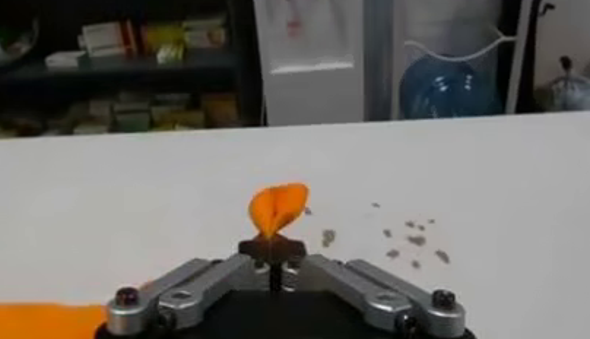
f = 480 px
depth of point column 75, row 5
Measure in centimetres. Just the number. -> 167.9
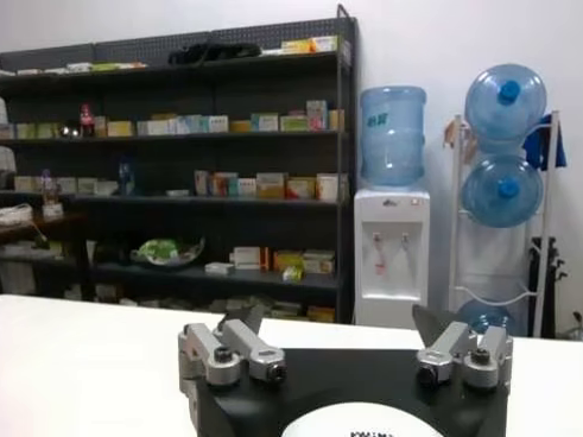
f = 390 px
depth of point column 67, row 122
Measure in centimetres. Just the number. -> 221.0
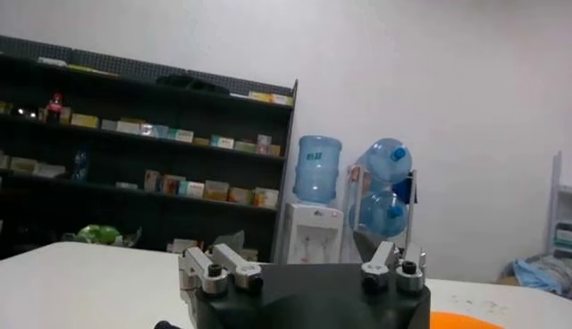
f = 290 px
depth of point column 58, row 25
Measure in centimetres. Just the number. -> 191.8
